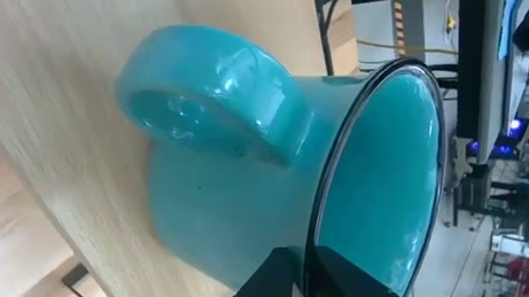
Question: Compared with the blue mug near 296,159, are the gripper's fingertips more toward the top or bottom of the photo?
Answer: bottom

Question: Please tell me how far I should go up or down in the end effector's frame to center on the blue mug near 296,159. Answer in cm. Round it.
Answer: up: 3cm

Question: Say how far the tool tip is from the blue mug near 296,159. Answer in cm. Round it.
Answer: ~3cm

